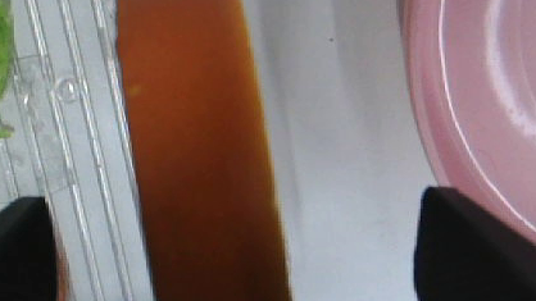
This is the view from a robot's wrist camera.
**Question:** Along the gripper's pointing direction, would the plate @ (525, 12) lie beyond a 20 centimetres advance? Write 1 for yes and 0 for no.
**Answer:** 0

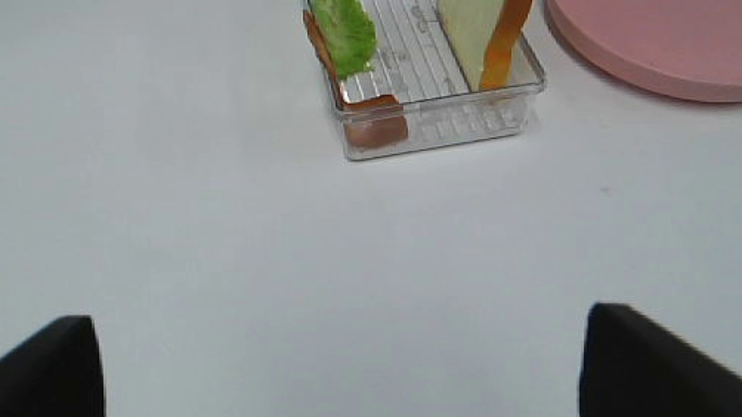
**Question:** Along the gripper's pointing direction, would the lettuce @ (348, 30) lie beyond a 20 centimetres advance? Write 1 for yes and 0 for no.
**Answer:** 1

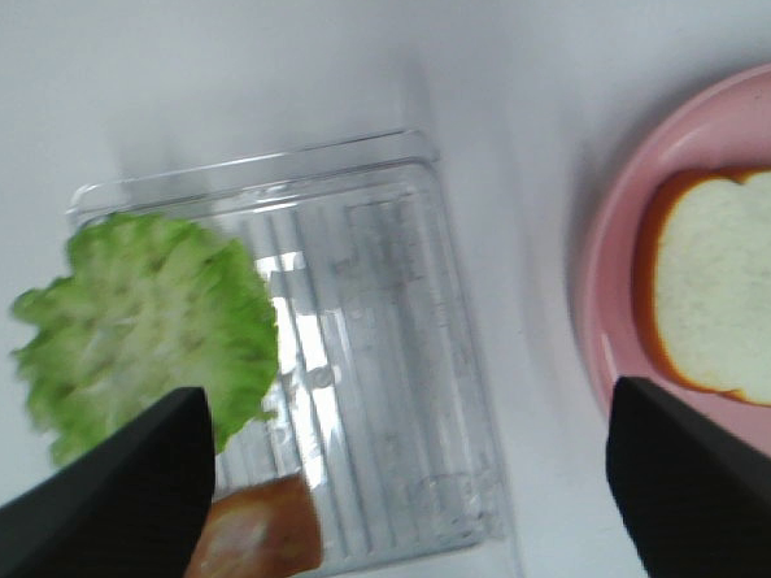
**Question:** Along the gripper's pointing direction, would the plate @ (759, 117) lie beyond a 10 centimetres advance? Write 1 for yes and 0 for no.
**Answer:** 1

